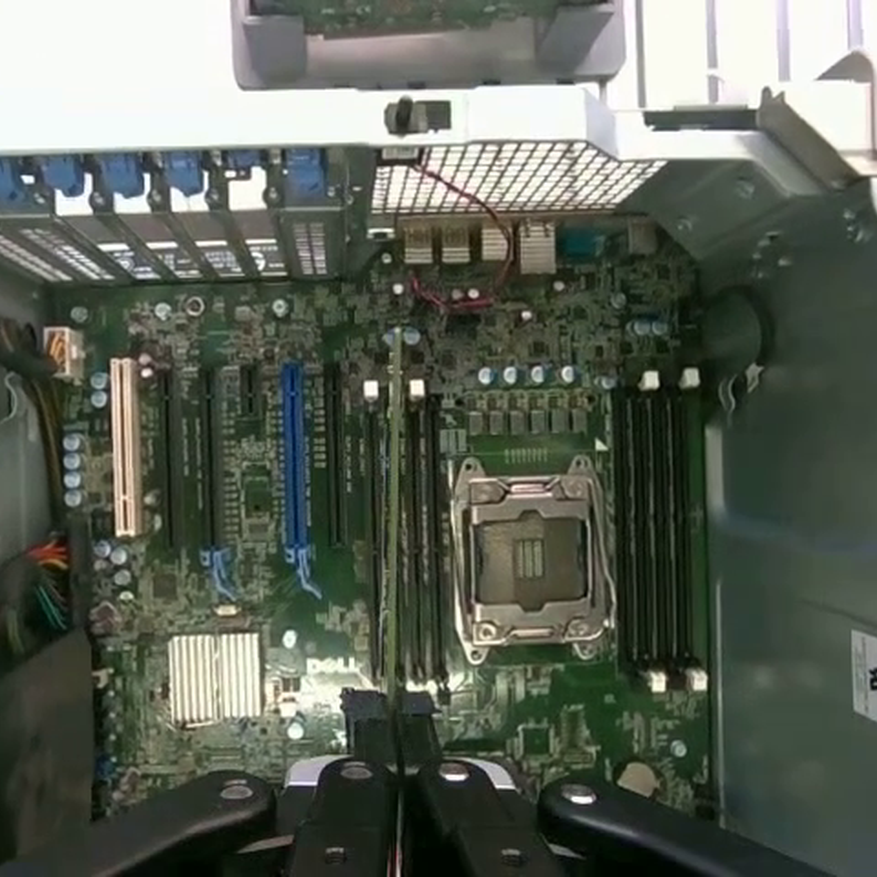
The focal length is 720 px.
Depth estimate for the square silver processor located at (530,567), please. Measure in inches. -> Maybe 14.2 inches.
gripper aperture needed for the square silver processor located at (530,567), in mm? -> 77 millimeters, roughly.
